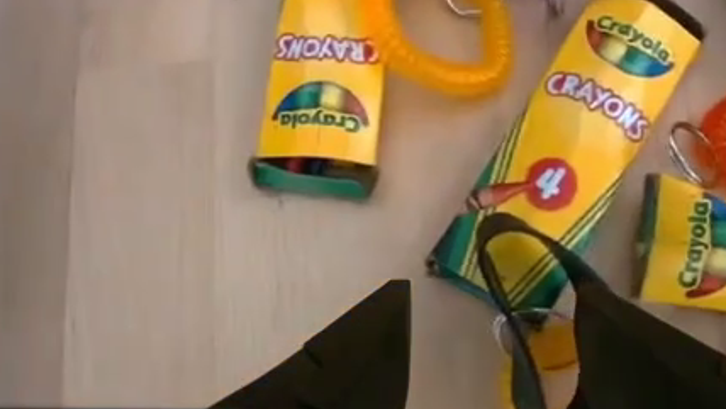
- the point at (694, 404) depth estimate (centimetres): 5.9
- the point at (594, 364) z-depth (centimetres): 8.9
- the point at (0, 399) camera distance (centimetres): 18.6
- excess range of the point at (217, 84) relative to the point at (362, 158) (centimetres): 3.3
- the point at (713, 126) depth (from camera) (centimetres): 15.6
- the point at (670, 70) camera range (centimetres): 15.1
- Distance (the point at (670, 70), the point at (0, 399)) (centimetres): 22.8
